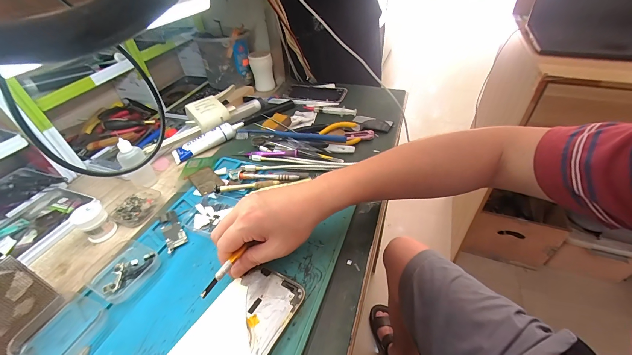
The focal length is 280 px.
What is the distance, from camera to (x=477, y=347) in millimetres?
449

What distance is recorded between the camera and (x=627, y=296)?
3.150 ft

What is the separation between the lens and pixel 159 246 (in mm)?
342

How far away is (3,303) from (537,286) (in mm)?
1403

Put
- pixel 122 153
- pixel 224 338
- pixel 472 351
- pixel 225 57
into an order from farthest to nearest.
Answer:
pixel 225 57
pixel 472 351
pixel 122 153
pixel 224 338

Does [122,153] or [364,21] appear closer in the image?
[122,153]

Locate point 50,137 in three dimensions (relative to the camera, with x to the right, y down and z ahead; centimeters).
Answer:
(-40.7, -6.2, 42.2)

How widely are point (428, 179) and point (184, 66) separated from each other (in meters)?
0.701

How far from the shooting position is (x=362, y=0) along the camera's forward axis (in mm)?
659

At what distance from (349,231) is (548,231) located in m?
0.974

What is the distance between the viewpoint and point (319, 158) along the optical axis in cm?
46.0

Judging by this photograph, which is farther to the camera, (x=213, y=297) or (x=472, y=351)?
(x=472, y=351)

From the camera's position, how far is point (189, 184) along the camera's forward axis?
0.426 m

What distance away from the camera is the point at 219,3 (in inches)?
24.10

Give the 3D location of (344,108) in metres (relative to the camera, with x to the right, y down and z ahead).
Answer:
(0.058, -0.140, 0.561)

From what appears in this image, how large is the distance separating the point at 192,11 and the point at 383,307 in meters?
1.006

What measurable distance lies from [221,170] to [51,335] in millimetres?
262

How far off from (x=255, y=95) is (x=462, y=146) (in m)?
0.508

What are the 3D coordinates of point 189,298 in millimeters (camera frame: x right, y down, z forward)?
(-135, 130, 295)

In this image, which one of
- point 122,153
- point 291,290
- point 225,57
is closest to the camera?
point 291,290

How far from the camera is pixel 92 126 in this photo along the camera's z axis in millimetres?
521

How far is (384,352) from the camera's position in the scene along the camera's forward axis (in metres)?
0.853

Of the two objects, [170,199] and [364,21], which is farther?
[364,21]
